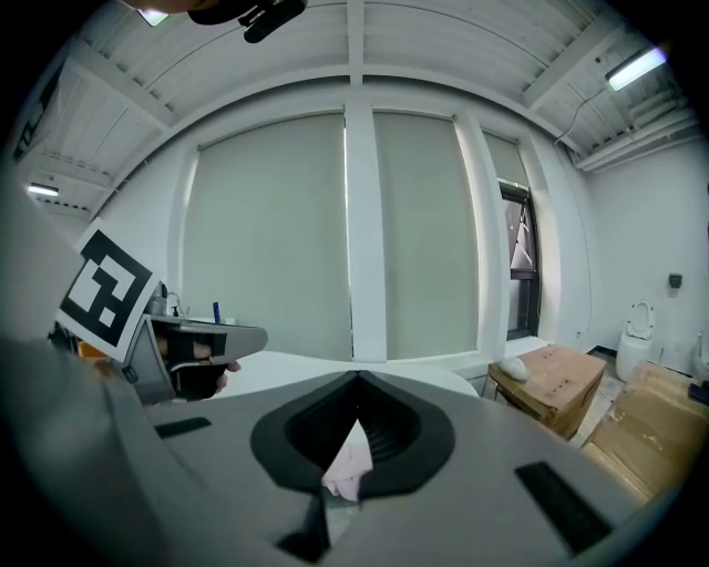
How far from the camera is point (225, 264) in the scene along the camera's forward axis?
1.146m

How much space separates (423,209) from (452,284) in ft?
1.935

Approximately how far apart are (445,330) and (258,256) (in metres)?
1.520

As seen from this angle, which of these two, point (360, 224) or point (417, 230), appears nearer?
point (360, 224)

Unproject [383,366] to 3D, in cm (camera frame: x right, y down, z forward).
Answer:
(16.9, 47.2, 97.1)

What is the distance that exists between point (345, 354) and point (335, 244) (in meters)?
0.800

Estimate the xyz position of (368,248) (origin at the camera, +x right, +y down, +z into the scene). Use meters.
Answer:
(0.072, -0.245, 0.988)

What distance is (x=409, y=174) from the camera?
3.615 feet

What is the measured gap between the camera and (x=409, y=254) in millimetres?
1137

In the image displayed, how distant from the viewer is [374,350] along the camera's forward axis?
1012mm

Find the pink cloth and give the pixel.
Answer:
(349,465)

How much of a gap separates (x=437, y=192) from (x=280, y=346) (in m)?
1.679

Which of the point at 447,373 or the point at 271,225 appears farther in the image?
the point at 271,225

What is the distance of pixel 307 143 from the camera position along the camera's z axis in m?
1.089

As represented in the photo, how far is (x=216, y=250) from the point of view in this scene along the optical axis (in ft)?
3.738

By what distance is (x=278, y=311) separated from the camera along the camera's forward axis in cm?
116.4

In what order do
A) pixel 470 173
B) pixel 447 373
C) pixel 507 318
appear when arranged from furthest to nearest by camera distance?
pixel 470 173
pixel 507 318
pixel 447 373

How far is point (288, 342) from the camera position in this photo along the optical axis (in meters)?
1.175
